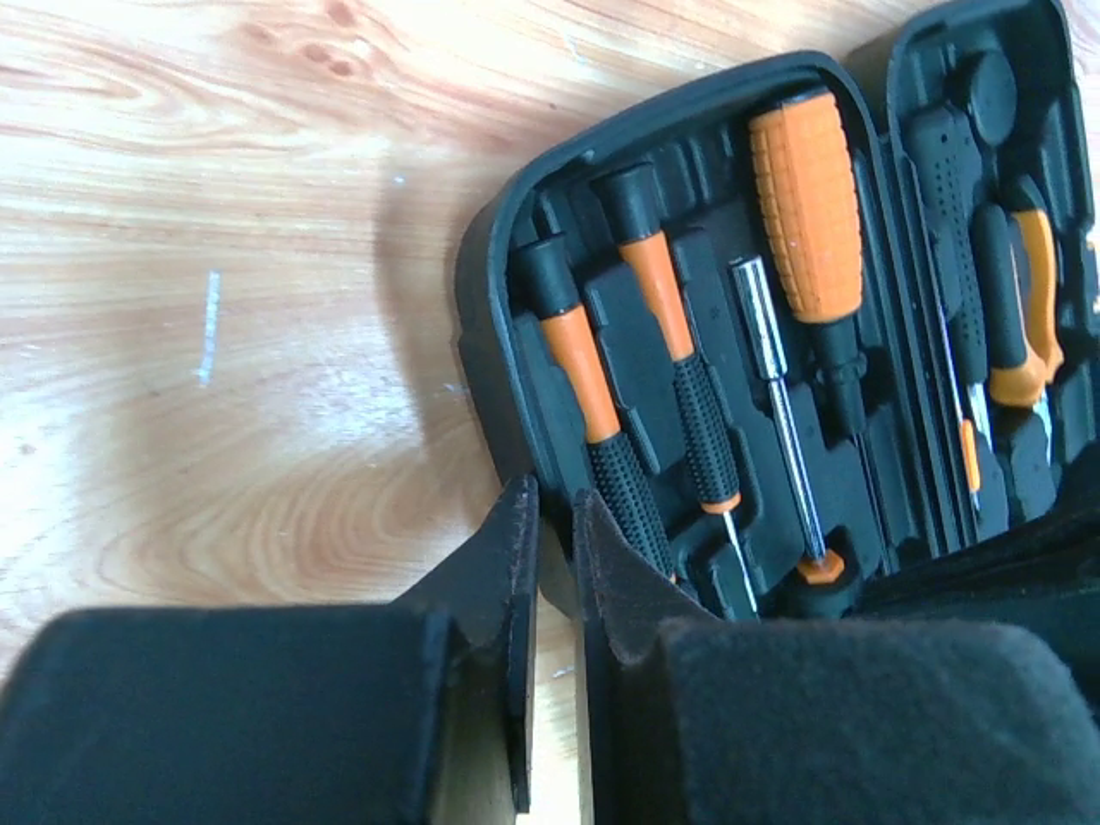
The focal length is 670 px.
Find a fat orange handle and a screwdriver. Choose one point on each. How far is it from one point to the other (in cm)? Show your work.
Fat orange handle: at (800, 145), depth ~ 17.8 cm
Screwdriver: at (540, 262), depth ~ 14.6 cm
Gap in the image plane ~ 7.9 cm
Depth gap = 17.8 - 14.6 = 3.2 cm
Distance = sqrt(gap in the image plane**2 + depth gap**2) = sqrt(7.9**2 + 3.2**2) = 8.5 cm
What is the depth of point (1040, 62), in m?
0.263
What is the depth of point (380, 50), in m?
0.145
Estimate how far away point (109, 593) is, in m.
0.124
